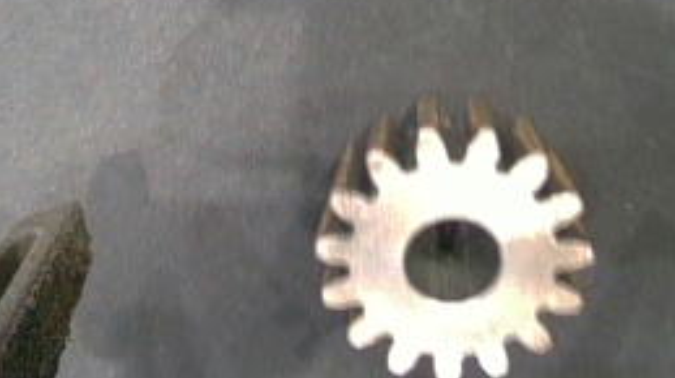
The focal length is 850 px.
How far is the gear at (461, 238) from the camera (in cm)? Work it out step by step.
Physical size ≈ 4.0 cm
Edge pixels: (351, 310), (564, 172)
Apparent size = √((564 - 351)² + (310 - 172)²) = 254 px
Distance = focal length · physical size / apparent size = 850 · 4.0 / 254 = 13.4 cm
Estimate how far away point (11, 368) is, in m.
0.099
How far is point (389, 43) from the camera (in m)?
0.142
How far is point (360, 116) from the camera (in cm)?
14.7
